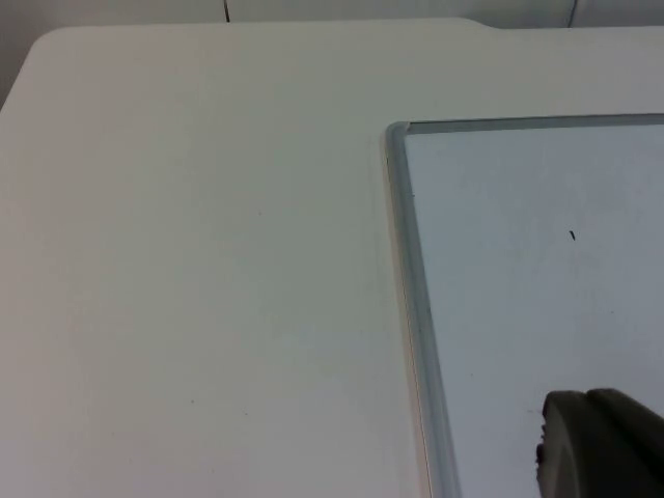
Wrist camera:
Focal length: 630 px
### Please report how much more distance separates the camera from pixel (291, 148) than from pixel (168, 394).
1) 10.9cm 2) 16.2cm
2

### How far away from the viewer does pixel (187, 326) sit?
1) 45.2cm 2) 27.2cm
1

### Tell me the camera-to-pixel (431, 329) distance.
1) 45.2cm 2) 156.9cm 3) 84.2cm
1

